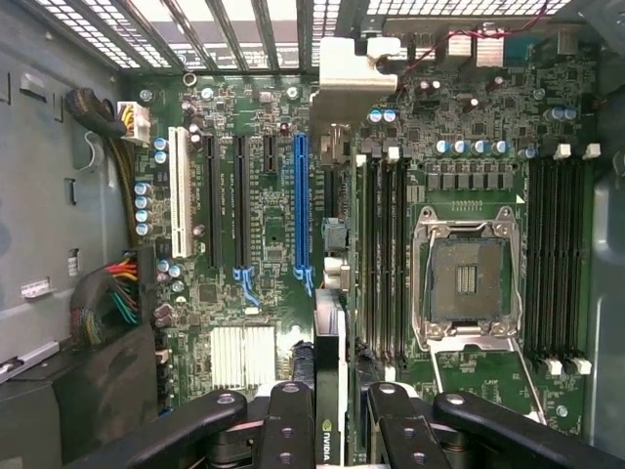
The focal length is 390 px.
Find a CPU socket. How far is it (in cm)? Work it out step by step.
Pixel: (465, 261)
Opposite edges: (464, 221), (466, 334)
Apparent size = √((466 − 464)² + (334 − 221)²) = 113 px
Real size ≈ 8.0 cm
Depth = focal length × real size ÷ apparent size = 390 × 8.0 ÷ 113 = 27.6 cm
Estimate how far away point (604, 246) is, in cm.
26.4
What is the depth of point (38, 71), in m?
0.182
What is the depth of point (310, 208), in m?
0.266
